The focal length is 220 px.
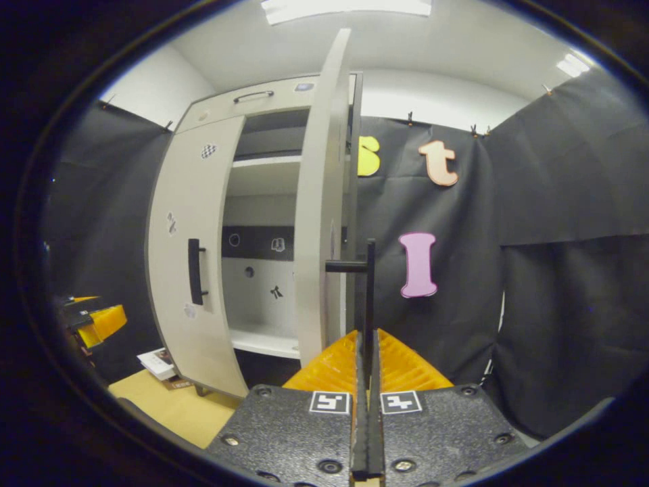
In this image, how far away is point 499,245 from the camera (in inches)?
30.79

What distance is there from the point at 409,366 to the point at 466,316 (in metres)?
1.00

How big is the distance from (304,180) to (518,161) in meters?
1.06

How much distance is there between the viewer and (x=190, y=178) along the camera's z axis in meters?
0.42

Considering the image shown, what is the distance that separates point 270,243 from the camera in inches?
27.42

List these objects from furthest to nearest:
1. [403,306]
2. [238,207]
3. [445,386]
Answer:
[403,306], [238,207], [445,386]

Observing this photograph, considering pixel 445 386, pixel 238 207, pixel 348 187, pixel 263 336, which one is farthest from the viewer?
pixel 238 207

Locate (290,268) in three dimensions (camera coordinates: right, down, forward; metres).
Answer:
(-0.112, 0.091, 0.689)

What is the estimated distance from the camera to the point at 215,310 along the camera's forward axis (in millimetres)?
410

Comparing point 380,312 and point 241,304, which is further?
point 380,312

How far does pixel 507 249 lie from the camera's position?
0.73 meters

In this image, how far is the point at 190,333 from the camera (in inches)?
16.59

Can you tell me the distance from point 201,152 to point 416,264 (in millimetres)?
878

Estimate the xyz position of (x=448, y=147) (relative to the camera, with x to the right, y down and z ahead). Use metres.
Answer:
(0.609, -0.572, 0.879)

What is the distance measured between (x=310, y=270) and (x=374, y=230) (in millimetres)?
798

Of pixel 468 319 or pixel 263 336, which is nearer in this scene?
pixel 263 336

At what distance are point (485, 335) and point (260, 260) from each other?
110.9cm

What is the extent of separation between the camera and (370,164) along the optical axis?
924 mm

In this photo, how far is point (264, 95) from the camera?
16.46 inches

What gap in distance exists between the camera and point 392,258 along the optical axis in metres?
0.87

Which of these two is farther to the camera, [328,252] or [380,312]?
[380,312]

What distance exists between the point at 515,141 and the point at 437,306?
99.0 centimetres

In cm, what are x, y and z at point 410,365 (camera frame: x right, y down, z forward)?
(3.9, 6.7, 8.3)
